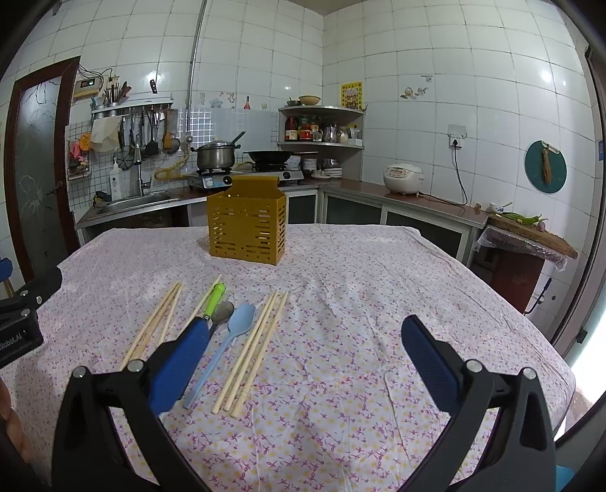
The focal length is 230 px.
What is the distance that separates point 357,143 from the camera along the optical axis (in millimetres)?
1836

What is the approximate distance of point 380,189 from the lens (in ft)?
5.22

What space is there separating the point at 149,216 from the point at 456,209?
1.67 metres

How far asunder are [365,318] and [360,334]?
4.0 centimetres

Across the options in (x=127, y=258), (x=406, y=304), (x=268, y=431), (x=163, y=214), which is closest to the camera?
(x=268, y=431)

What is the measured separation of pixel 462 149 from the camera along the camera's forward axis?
1.25m

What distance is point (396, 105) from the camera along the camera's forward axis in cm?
151.6

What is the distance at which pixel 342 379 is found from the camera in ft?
0.71

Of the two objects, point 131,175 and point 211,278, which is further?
point 131,175

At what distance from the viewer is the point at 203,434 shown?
143mm

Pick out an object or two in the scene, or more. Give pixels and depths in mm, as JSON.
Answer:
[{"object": "yellow slotted utensil holder", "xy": [248, 227], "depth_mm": 445}, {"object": "rice cooker", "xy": [403, 178], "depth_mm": 1333}, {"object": "floral tablecloth", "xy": [379, 303], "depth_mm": 347}, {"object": "light blue spoon", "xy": [227, 341], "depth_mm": 262}, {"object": "green-handled utensil", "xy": [214, 299], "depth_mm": 324}]

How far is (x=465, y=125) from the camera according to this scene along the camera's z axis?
3.826 ft

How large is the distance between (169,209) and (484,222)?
1.64m

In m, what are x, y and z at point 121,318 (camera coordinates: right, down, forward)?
(-0.275, 0.106, 0.261)

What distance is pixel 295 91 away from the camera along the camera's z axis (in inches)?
72.29

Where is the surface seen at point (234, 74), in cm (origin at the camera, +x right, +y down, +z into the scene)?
(-55.3, -138.5, 141.9)

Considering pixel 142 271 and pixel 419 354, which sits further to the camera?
pixel 142 271

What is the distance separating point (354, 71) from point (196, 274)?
222.2cm
